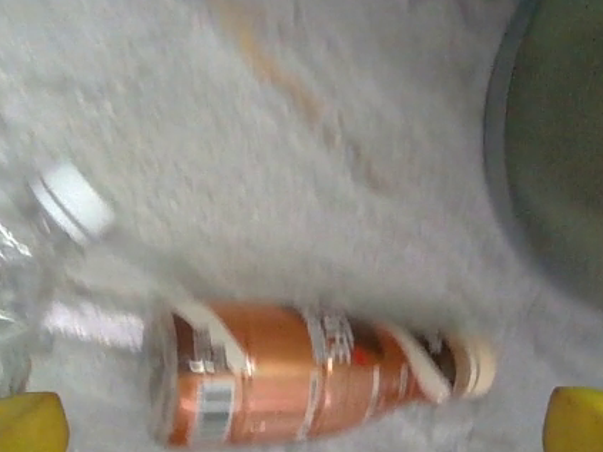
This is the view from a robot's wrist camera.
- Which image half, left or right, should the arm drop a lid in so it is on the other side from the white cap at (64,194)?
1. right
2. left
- 1
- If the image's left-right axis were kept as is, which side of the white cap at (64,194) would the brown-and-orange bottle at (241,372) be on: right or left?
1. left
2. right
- 2
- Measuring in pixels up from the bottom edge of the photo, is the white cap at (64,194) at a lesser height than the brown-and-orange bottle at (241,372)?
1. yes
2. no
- 2
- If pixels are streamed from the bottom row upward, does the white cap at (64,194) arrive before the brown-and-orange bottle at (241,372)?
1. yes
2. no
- 2
